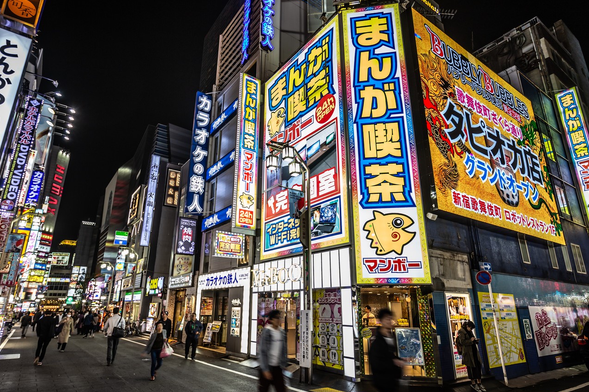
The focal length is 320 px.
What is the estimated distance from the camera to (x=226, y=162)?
23.7m

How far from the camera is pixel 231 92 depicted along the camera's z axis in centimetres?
2610

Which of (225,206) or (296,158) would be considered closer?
(296,158)

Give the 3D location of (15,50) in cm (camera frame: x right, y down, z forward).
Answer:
(-879, -459, 1003)

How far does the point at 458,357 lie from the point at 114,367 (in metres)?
12.1

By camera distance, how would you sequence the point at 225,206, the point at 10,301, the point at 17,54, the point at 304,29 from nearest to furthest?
the point at 17,54
the point at 225,206
the point at 304,29
the point at 10,301

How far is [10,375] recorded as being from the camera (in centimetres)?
975

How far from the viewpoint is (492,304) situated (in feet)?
35.8

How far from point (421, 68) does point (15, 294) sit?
56079mm

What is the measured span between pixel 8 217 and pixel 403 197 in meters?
22.7

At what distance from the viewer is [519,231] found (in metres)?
15.0

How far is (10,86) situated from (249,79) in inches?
504

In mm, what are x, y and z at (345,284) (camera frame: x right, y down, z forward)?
(1817, 3211, 11647)

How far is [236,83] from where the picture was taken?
2565 centimetres

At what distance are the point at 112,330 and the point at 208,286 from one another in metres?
9.68

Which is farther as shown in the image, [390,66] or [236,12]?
[236,12]

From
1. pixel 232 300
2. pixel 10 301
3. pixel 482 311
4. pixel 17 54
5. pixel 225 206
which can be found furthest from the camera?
pixel 10 301

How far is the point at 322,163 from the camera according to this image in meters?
14.2

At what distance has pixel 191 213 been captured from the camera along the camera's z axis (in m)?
23.3

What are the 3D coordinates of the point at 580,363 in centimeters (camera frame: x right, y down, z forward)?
(1385, 811, 1581)

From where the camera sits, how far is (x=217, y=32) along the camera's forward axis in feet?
158

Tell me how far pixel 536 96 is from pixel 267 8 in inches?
828
